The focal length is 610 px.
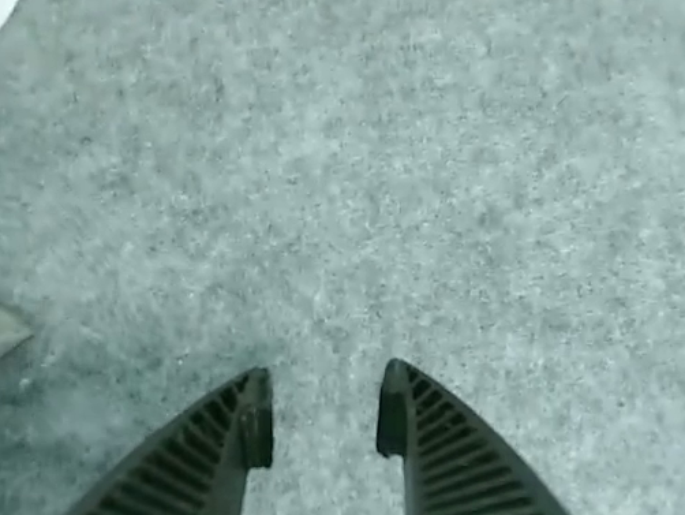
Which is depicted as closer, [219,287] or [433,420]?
[433,420]

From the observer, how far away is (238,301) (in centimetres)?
17.0

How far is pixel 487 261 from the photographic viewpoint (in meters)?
0.179

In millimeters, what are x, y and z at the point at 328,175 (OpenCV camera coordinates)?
(-4, -24, 182)

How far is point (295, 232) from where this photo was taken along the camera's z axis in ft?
0.580

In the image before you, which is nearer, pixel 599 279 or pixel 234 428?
pixel 234 428

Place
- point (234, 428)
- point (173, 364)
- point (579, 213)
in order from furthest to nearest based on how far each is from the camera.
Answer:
point (579, 213) → point (173, 364) → point (234, 428)

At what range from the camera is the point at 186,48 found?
7.49 inches

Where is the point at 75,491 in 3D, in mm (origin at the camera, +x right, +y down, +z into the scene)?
(-67, 59, 155)

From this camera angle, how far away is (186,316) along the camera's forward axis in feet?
0.551

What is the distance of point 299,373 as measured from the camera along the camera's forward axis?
16.6 centimetres

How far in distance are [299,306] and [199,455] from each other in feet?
0.246

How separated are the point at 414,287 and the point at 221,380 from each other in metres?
0.059

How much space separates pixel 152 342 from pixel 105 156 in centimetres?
5.7

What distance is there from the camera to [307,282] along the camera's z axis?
0.173 metres

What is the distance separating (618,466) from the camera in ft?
0.548

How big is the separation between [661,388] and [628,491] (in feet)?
0.097

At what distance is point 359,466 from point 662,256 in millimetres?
108

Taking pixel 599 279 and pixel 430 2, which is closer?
pixel 599 279

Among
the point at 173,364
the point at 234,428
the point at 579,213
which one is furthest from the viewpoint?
the point at 579,213

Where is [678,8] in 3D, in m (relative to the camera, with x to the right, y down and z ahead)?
(0.114, -0.084, 0.211)

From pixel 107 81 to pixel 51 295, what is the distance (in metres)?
0.066

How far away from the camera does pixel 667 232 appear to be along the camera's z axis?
0.186 meters
